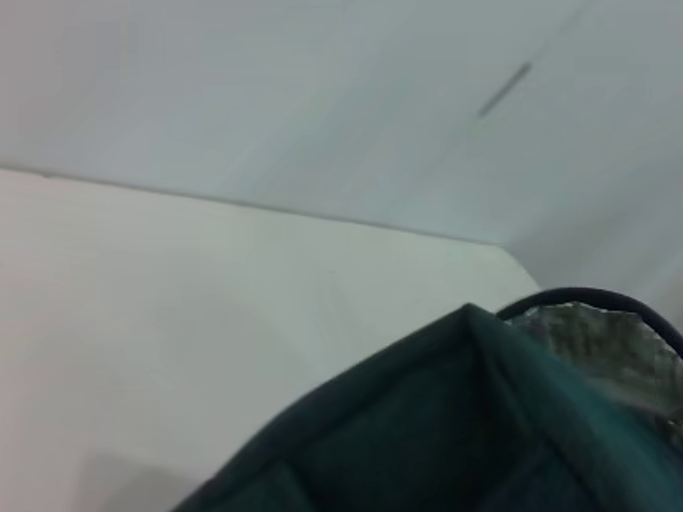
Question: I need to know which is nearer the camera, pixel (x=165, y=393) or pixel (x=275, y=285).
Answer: Pixel (x=165, y=393)

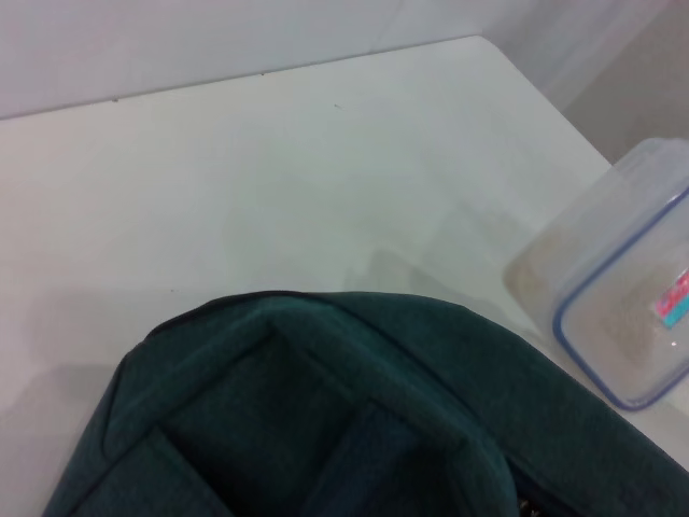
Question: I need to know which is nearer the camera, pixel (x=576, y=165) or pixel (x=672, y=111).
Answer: Pixel (x=576, y=165)

